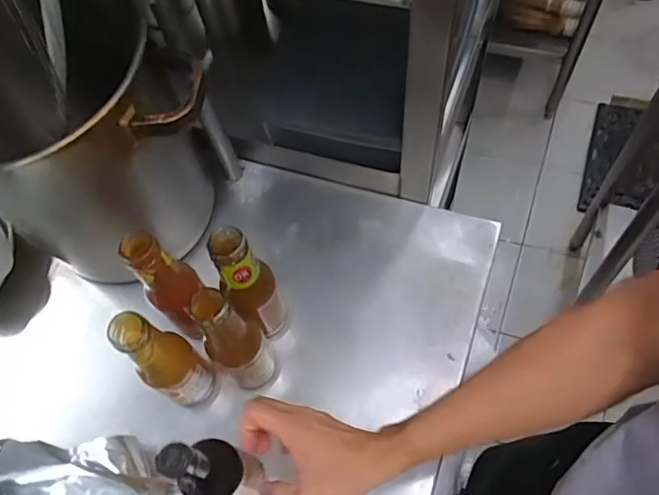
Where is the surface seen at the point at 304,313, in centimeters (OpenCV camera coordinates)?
(-3.1, 8.6, 66.2)

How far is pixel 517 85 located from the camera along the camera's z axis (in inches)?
77.77

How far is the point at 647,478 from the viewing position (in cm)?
30.6

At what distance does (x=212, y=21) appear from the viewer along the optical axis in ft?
3.01

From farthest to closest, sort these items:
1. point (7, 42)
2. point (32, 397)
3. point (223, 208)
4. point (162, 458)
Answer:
point (223, 208)
point (32, 397)
point (7, 42)
point (162, 458)

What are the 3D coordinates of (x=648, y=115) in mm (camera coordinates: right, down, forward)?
(722, -291, 1255)

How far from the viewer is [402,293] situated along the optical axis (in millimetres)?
673

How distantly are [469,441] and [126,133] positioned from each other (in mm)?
421

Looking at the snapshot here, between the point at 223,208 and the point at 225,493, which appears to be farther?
the point at 223,208

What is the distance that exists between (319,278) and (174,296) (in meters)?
0.20

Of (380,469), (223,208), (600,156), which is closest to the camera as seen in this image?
(380,469)

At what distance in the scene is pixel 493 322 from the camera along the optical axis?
1591 millimetres

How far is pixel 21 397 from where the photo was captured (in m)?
0.63

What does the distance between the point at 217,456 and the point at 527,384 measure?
0.913 ft

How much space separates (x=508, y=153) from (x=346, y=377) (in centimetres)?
143.0

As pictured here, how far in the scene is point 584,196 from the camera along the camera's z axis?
1.68 m

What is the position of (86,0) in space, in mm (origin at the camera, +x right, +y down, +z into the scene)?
(-264, -265, 608)

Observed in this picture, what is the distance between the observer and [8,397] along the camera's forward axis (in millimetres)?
634

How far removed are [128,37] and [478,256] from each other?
49.5cm

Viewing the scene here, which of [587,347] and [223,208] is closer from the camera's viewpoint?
[587,347]

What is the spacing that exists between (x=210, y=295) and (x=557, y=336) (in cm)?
29.8

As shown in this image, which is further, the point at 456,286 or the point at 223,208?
the point at 223,208

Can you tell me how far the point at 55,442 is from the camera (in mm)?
593
